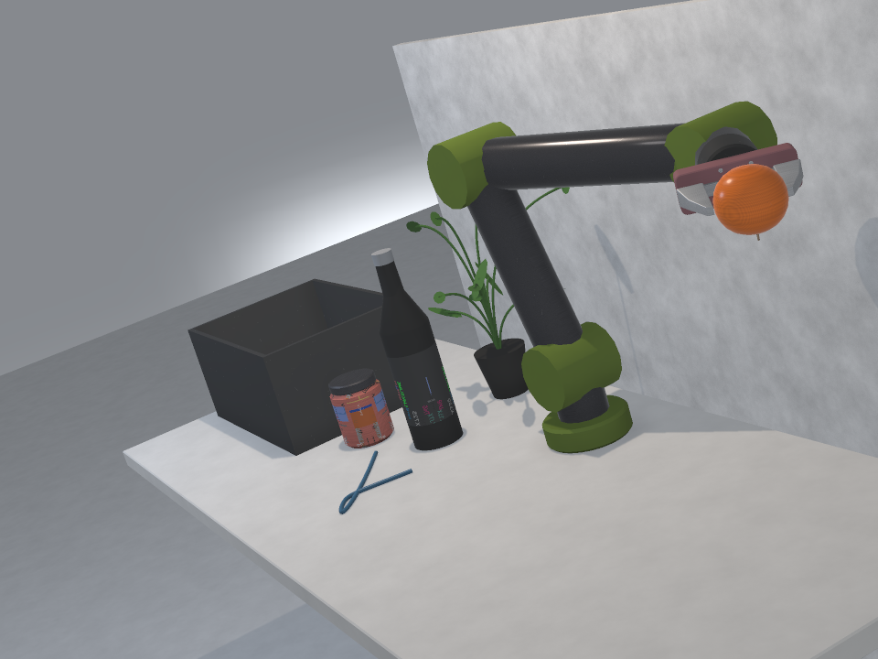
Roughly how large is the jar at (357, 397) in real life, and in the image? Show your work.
True size ≈ 12.1 cm
Opposite edges: (348, 371), (373, 445)
Apparent size = √((373 - 348)² + (445 - 371)²) = 78 px
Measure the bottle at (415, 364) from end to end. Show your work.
True size ≈ 30.7 cm
Opposite edges: (380, 249), (441, 447)
Apparent size = √((441 - 380)² + (447 - 249)²) = 207 px
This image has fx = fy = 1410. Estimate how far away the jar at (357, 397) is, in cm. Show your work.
Distance from the camera = focal length × true size / apparent size = 1410 × 12.1 / 78 = 218.7 cm
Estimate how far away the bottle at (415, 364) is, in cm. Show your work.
Distance from the camera = focal length × true size / apparent size = 1410 × 30.7 / 207 = 209.1 cm
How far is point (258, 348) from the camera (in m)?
2.577
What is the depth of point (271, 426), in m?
2.291
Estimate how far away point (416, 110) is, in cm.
270.1
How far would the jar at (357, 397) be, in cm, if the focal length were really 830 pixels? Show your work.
Distance from the camera = focal length × true size / apparent size = 830 × 12.1 / 78 = 128.8 cm
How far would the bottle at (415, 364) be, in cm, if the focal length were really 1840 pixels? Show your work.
Distance from the camera = focal length × true size / apparent size = 1840 × 30.7 / 207 = 272.9 cm
